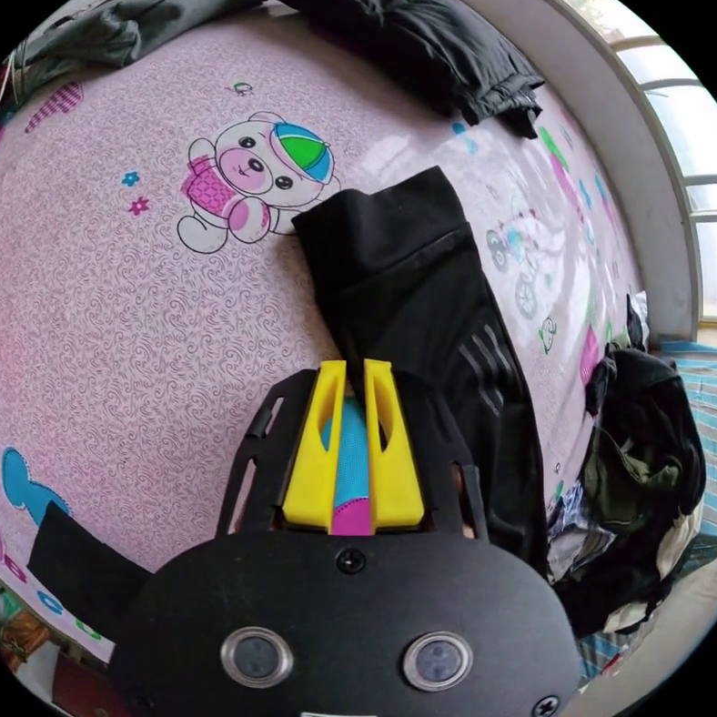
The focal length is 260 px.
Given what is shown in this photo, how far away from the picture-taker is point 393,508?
2.46 inches

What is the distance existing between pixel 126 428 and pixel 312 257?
7.50 inches

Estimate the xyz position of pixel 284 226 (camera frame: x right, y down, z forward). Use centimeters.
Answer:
(-5.6, -10.3, 17.8)

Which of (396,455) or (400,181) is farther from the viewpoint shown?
(400,181)

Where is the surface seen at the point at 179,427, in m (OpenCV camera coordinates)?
(-0.129, 0.049, 0.153)

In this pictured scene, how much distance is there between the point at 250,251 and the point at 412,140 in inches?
8.94

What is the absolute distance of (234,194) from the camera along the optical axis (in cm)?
16.1

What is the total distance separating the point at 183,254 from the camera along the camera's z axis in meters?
0.149

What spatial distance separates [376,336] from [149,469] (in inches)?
8.18

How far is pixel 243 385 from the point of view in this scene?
17.2cm

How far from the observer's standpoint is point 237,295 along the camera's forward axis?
0.167m

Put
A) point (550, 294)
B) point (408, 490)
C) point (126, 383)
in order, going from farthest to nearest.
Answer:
1. point (550, 294)
2. point (126, 383)
3. point (408, 490)

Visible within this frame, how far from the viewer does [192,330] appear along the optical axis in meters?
0.155

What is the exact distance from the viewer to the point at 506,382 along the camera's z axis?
267 millimetres

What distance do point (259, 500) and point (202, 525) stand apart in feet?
0.567

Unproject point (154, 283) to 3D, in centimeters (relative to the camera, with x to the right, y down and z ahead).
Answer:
(-14.3, -5.5, 14.1)

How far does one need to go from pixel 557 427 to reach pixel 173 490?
0.563 meters

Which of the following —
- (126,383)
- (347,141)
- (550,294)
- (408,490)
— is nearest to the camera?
(408,490)

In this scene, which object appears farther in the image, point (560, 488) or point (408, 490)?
point (560, 488)

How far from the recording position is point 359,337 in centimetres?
19.4

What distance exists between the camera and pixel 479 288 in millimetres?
246

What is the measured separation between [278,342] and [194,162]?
6.68 inches
